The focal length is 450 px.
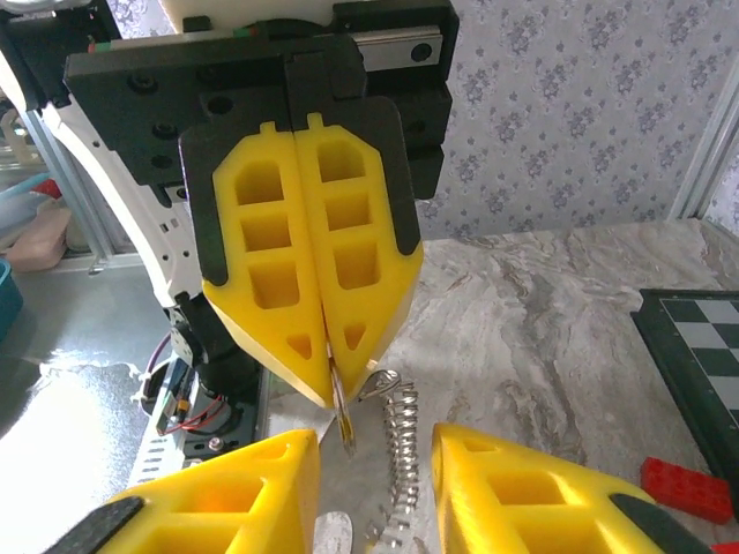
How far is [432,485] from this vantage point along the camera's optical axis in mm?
421

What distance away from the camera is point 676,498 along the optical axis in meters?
0.39

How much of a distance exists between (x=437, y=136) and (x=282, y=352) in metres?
0.09

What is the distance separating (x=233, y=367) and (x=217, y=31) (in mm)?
404

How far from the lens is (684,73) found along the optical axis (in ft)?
2.21

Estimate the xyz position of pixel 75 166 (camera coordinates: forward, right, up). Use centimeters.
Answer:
(66.2, -43.8, 16.4)

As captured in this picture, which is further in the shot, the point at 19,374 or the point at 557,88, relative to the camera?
the point at 557,88

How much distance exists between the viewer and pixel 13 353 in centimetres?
57.8

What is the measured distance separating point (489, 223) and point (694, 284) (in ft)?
1.05

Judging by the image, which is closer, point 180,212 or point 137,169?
point 137,169

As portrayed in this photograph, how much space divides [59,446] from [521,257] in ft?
2.10

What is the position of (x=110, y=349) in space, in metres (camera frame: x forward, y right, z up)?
(0.577, -0.336, -0.092)

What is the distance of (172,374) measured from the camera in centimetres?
54.3

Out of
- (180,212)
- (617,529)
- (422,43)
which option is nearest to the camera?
(617,529)

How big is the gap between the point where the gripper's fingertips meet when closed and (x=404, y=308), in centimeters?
3.3

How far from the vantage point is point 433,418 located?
48.1cm

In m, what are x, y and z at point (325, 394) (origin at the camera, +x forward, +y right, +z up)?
(0.100, -0.010, -0.026)

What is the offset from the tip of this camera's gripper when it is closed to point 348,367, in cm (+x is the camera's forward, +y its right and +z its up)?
(0.7, -0.6, 1.5)

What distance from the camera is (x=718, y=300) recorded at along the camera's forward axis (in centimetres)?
54.4

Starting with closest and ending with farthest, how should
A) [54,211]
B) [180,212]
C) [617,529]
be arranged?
[617,529] → [180,212] → [54,211]

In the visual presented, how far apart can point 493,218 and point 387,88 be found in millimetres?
696

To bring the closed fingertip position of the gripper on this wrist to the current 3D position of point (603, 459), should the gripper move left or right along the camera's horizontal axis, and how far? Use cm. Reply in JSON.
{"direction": "right", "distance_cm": 22.5}

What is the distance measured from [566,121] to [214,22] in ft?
2.28

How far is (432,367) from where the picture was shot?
0.54 metres

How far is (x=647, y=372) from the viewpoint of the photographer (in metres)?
0.52

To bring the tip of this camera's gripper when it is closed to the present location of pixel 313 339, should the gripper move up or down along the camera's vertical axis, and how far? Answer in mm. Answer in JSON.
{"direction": "up", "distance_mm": 22}

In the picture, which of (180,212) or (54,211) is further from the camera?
(54,211)
